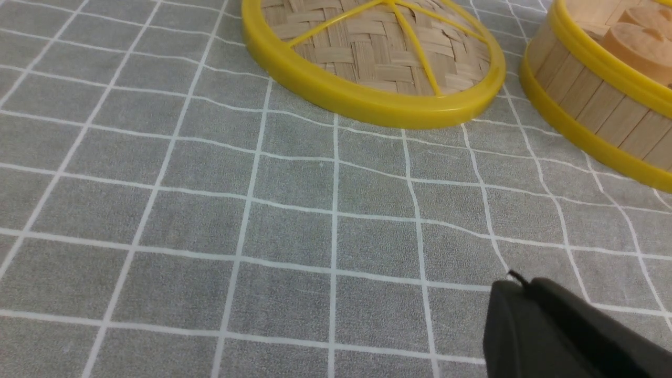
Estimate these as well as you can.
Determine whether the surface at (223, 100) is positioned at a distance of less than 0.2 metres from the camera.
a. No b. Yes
a
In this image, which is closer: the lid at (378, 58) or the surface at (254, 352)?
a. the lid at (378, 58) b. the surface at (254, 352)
b
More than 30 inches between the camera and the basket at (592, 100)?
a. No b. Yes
a
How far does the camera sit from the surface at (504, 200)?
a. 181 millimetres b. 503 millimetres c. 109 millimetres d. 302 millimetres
d
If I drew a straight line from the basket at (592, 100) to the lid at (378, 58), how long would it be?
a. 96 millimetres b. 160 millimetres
b
